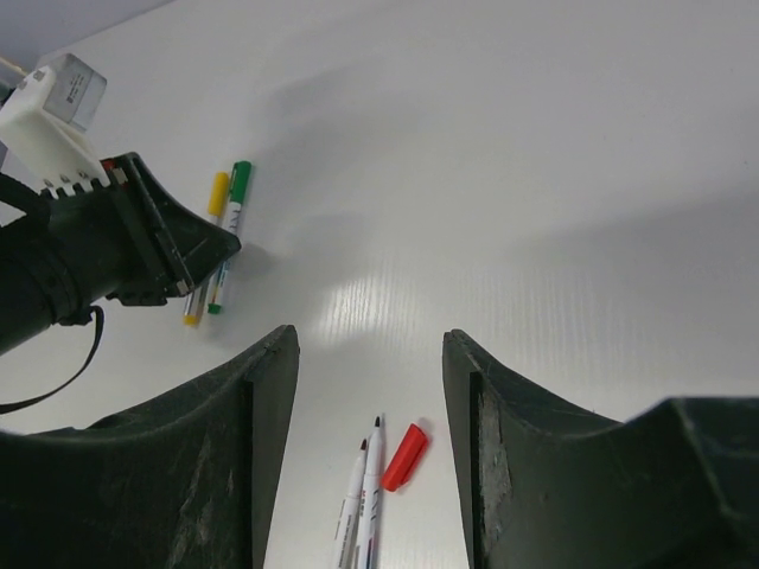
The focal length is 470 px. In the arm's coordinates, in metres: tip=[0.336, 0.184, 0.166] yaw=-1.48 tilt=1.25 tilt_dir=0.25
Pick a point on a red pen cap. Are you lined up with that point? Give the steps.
Red pen cap: at (403, 455)
Going straight down, the gripper lands at: (495, 385)
Gap right in the picture: about -0.057 m
Gap up in the picture: about -0.041 m
Picture right, in the arm's axes = (cos(yaw), sin(yaw)) = (cos(-1.48), sin(-1.48)) = (0.091, -0.996)
Picture up, in the arm's axes = (-sin(yaw), cos(yaw)) = (0.996, 0.091)
Move = gap right * picture right + gap up * picture up = -0.057 * (0.091, -0.996) + (-0.041) * (0.996, 0.091) = (-0.046, 0.053) m
Goal = tip + move = (0.336, 0.184) + (-0.046, 0.053) = (0.290, 0.237) m
Distance to move = sqrt((-0.046)^2 + 0.053^2) = 0.070 m
Lined up (within 0.02 m)? 0.070 >= 0.02, so no
